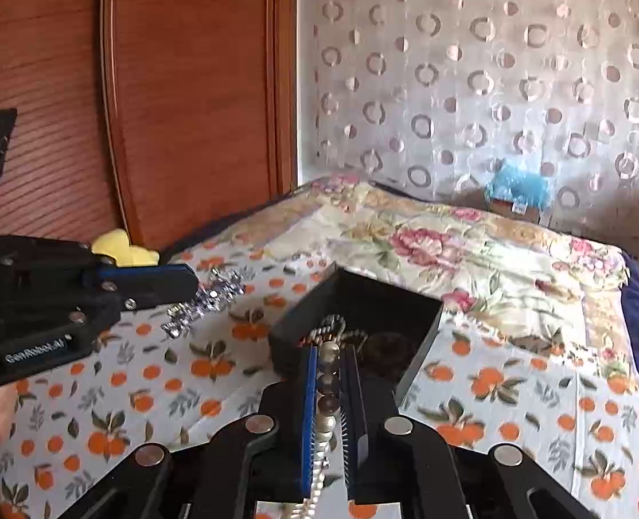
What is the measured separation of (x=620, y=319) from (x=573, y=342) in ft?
0.911

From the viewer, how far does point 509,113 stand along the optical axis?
1669mm

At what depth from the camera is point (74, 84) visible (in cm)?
67.6

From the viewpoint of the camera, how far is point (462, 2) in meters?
1.481

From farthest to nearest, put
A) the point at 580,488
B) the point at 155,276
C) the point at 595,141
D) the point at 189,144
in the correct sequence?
the point at 595,141 → the point at 189,144 → the point at 580,488 → the point at 155,276

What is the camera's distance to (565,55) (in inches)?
52.07

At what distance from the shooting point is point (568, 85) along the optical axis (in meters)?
1.392

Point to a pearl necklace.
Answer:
(316, 479)

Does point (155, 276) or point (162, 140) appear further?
point (162, 140)

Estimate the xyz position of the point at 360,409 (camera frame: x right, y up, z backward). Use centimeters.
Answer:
(1.1, -4.0, -8.8)

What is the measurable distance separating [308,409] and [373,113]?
224.8 cm

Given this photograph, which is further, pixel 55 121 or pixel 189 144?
pixel 189 144

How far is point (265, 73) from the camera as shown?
1.257m

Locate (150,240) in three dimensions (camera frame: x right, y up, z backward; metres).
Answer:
(-0.534, 0.064, -1.028)

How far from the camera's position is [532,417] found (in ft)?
0.884

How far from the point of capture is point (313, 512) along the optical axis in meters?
0.209

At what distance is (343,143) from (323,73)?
1.661 ft

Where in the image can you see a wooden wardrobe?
(43,83)

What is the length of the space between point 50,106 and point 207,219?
70.3 cm
